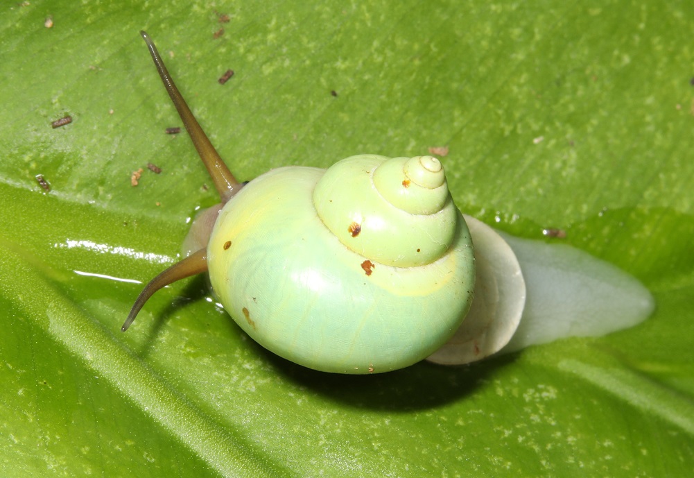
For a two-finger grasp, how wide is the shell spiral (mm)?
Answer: 26 millimeters.
